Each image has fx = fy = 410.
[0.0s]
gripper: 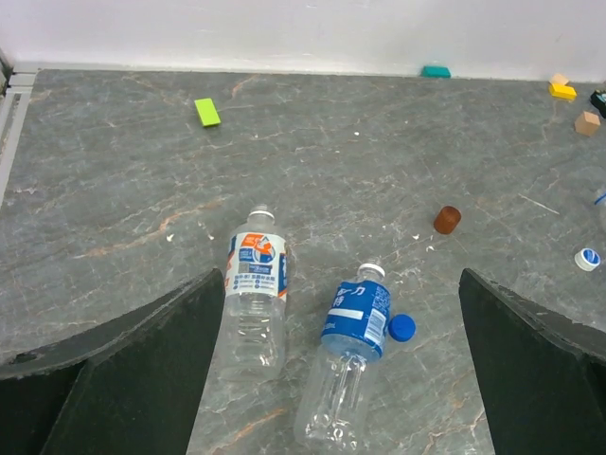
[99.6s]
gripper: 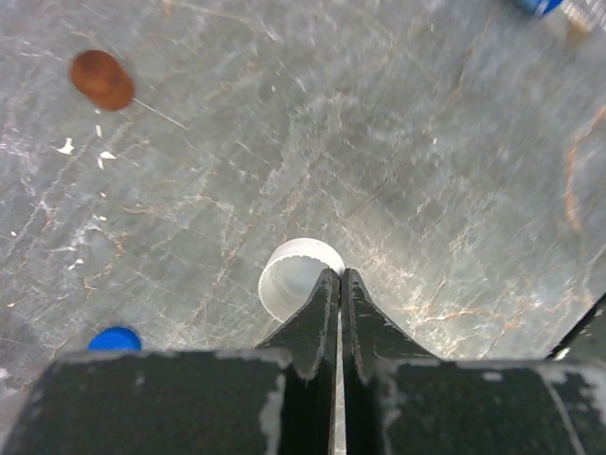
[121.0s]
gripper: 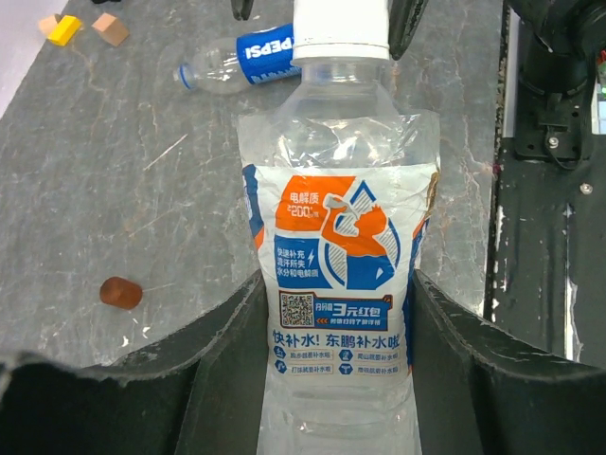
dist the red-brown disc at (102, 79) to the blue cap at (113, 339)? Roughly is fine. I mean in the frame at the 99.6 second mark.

Approximately 16 cm.

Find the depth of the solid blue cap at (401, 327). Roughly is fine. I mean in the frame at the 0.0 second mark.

About 46 cm from the camera.

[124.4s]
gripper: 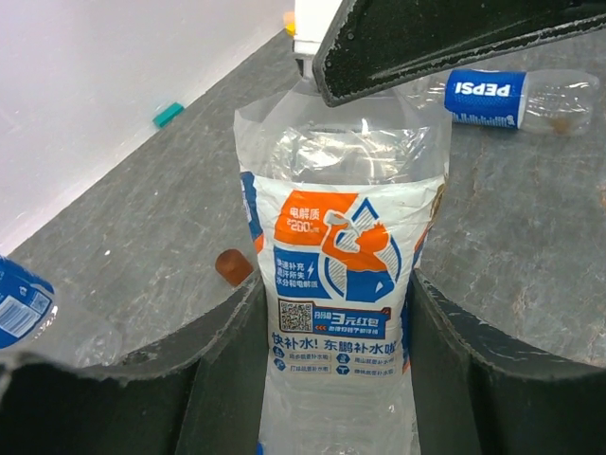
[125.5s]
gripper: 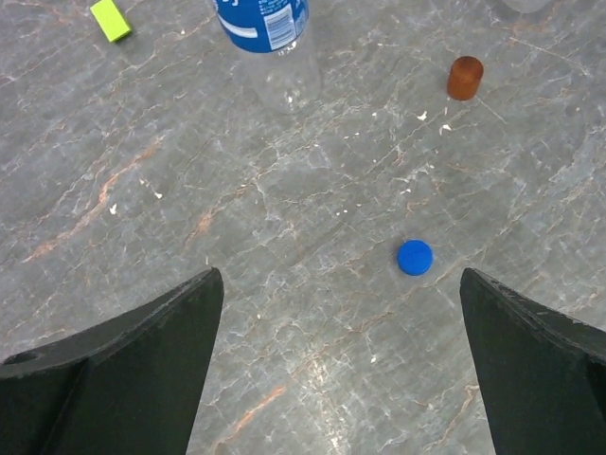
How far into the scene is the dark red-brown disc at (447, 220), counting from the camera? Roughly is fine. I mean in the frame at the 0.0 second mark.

53 cm.

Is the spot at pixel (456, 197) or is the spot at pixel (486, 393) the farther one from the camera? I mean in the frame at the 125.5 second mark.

It would be the spot at pixel (456, 197).

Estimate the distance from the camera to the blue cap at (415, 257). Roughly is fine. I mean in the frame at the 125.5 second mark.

Depth: 34 cm.

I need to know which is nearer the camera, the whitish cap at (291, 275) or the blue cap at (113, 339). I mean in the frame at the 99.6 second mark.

The whitish cap.

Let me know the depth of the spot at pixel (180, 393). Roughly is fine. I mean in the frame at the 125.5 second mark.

The depth is 12 cm.

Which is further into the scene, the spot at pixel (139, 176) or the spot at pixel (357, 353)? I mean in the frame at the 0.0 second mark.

It's the spot at pixel (139, 176).

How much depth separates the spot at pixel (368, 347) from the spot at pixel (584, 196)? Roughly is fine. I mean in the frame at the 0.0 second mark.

Close to 23 cm.

